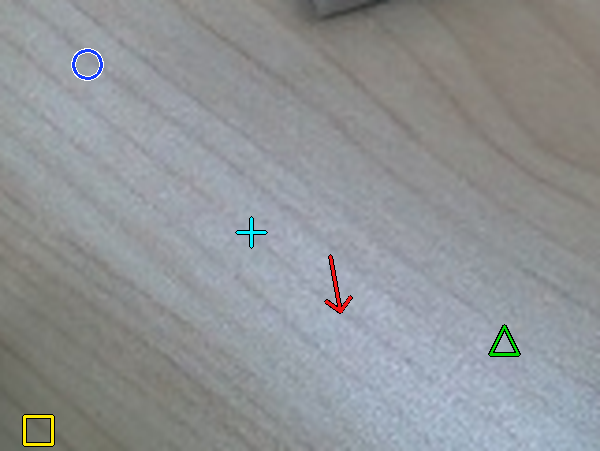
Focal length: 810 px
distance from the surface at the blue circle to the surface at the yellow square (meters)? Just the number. 0.051
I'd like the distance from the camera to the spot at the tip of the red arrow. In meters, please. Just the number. 0.101
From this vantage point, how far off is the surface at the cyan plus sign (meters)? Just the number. 0.105
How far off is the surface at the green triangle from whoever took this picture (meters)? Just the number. 0.099
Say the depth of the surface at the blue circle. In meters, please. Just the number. 0.115
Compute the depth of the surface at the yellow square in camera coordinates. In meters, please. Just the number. 0.095
